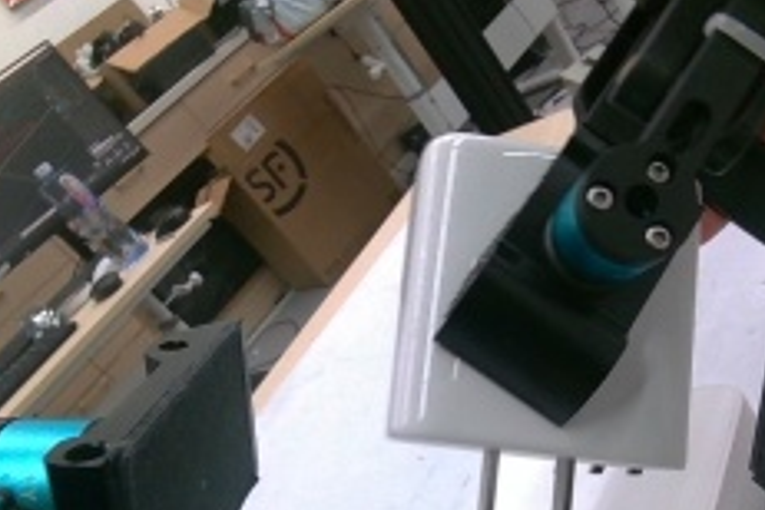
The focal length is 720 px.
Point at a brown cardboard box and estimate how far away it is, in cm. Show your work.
Location: (309, 200)
Opposite edges: (242, 233), (355, 136)
Size in pixels = sqrt((355 - 242)^2 + (233 - 136)^2) = 149 px
Physical size: about 57.7 cm
Depth = focal length * physical size / size in pixels = 720 * 57.7 / 149 = 278.8 cm
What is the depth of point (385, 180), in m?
2.895
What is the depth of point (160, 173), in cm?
259.4
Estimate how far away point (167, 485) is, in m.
0.077
